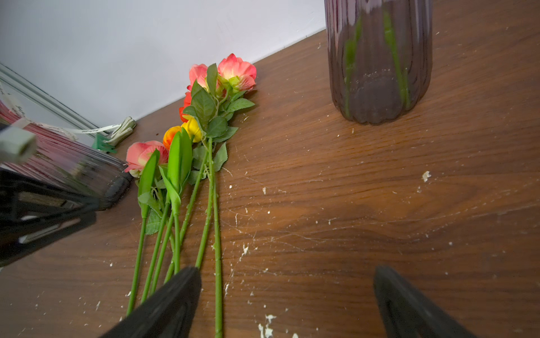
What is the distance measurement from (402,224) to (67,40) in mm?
799

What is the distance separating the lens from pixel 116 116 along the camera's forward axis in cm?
67.5

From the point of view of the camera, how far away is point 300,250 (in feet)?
0.59

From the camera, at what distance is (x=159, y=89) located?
580 mm

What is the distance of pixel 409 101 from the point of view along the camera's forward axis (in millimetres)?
195

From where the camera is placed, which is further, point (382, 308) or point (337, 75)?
point (337, 75)

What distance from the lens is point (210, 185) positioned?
27.4cm

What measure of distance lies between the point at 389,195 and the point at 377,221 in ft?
0.09

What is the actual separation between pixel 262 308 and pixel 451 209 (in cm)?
17.3

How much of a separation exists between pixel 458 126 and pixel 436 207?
0.08 meters

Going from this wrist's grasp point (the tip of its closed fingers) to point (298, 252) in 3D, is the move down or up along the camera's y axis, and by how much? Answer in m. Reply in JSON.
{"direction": "down", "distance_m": 0.023}

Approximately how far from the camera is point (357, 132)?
0.23m

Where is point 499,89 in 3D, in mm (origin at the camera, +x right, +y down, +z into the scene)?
(215, -72, 181)

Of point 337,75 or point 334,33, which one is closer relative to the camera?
point 334,33

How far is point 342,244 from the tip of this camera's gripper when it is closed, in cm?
9.4

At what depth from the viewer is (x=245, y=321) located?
16.8 cm

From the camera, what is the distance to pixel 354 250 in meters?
0.16

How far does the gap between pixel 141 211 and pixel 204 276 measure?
211mm

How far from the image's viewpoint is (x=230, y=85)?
14.67 inches

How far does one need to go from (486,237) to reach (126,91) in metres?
0.81

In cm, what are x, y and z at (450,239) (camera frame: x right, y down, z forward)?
(12.8, 4.8, 13.8)

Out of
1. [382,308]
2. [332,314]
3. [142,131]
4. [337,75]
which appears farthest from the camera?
[142,131]

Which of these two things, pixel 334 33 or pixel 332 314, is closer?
pixel 332 314

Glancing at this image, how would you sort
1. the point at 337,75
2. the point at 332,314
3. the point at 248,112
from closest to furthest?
1. the point at 332,314
2. the point at 337,75
3. the point at 248,112

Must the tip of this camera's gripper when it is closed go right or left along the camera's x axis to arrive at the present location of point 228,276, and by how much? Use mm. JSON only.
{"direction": "left", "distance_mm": 50}

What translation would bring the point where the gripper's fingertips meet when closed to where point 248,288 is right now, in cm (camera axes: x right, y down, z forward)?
(-2.7, 5.6, 8.8)

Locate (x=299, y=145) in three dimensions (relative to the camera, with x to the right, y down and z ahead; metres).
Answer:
(0.034, -0.029, 0.255)
